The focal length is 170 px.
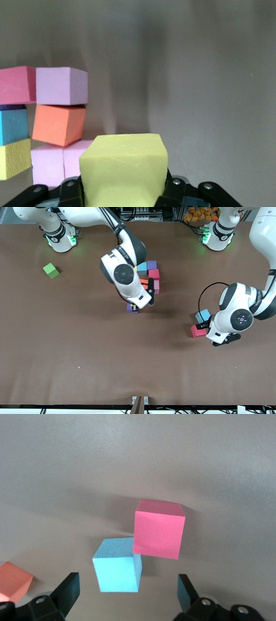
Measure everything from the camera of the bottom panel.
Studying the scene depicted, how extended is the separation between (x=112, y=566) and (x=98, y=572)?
2.7 centimetres

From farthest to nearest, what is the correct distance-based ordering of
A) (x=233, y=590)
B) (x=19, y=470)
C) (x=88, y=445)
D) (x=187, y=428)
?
(x=233, y=590) > (x=19, y=470) > (x=88, y=445) > (x=187, y=428)

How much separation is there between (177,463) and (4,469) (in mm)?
272

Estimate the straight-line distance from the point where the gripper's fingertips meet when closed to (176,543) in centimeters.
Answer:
8.0

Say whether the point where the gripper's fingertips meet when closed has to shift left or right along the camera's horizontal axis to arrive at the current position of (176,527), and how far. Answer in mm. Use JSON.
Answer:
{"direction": "right", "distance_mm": 56}

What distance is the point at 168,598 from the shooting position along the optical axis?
319 millimetres

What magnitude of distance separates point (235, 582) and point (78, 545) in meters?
0.287

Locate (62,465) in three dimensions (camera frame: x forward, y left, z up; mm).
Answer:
(252, 116, 82)

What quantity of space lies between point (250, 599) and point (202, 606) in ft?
0.885

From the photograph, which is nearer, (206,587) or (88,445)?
(88,445)

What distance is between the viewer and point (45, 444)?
0.244 meters

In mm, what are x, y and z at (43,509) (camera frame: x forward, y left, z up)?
(285, 165, 16)

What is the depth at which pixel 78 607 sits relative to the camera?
36.2cm

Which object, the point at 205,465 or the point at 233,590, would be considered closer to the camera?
the point at 205,465

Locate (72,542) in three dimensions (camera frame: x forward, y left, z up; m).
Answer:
(0.302, 0.121, -0.043)

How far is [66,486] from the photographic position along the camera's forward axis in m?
0.264

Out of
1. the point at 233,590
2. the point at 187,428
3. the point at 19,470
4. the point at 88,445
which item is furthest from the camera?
the point at 233,590

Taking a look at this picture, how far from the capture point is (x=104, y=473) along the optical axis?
0.815ft

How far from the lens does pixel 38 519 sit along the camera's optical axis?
0.962 feet

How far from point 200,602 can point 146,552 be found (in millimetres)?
119

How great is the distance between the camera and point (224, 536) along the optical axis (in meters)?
0.260

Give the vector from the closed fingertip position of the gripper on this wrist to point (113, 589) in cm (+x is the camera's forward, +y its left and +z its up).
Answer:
(8.5, 2.8, -4.3)

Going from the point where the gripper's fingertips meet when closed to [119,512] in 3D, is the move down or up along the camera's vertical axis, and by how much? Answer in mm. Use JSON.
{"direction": "up", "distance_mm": 73}

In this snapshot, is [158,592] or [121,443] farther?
[158,592]

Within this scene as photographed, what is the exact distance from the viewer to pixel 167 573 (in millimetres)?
298

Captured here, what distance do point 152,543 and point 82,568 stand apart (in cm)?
17.5

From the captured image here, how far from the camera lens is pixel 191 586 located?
126mm
